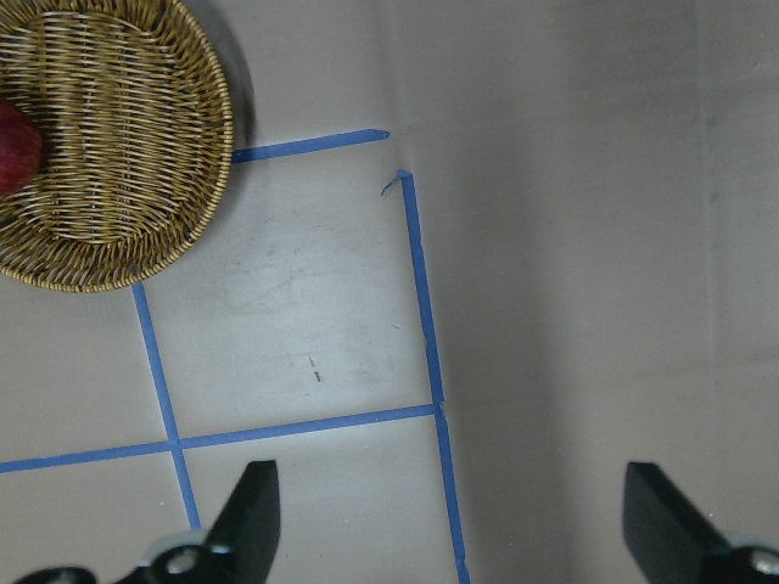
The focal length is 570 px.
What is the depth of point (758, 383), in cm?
49.6
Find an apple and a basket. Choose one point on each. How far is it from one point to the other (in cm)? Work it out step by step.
Apple: pixel (20, 134), depth ≈ 40.6 cm
Basket: pixel (119, 84), depth ≈ 43.6 cm
Offset in the image plane ≈ 7.4 cm
Depth offset = 43.6 - 40.6 = 3.0 cm
Total distance = √(offset in the image plane² + depth offset²) = √(7.4² + 3.0²) = 8.0 cm
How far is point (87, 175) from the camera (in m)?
0.45
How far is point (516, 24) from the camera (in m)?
0.43
